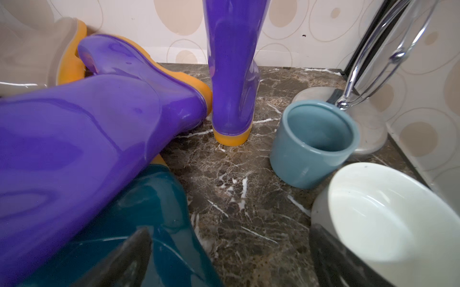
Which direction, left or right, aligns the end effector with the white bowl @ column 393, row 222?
Right.
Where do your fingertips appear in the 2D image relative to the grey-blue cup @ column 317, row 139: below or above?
Below.
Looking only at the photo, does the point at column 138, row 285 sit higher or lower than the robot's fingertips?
Lower.
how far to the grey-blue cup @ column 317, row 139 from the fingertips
16.7 cm.
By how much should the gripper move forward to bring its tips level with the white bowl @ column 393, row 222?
5.3 cm.
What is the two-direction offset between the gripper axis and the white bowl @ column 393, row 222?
Right: 17.0 cm / down: 5.7 cm.
